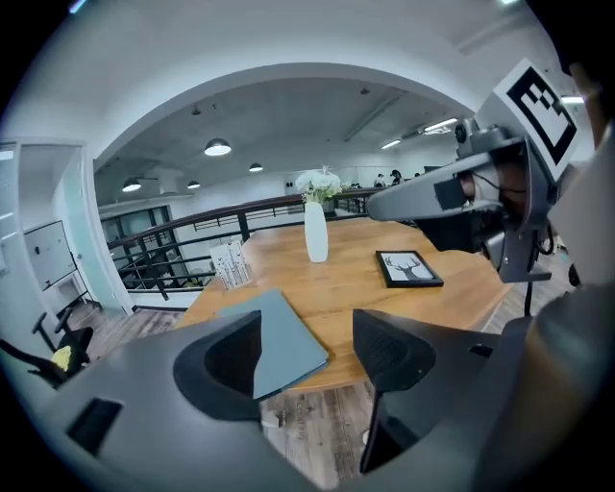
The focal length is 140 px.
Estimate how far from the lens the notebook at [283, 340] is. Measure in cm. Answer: 22.5 cm.
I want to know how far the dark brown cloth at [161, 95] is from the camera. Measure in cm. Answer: Not found.
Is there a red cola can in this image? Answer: No.
